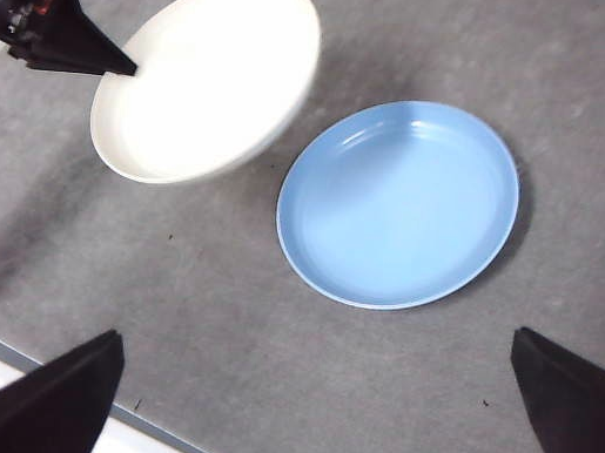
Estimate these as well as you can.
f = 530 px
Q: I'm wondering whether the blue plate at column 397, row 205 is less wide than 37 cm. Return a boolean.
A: True
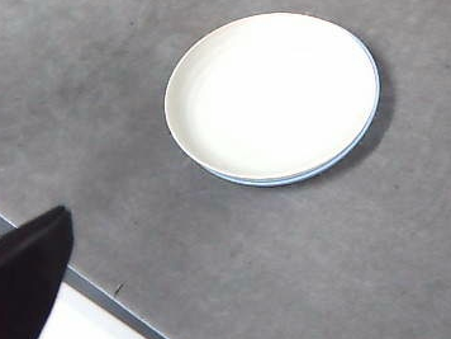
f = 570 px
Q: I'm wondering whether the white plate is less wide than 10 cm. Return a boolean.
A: False
